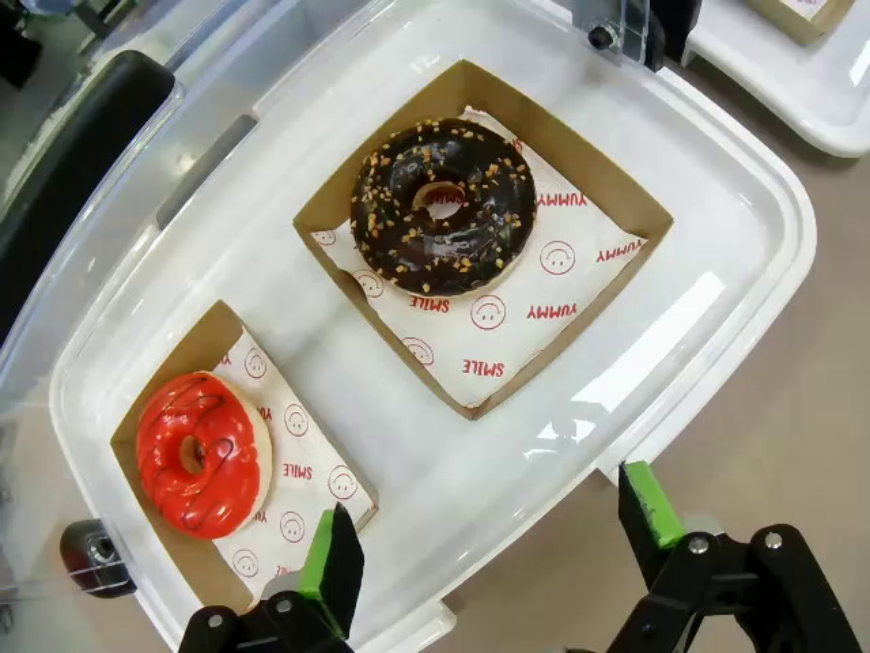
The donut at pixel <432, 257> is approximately 3.5 in in width.
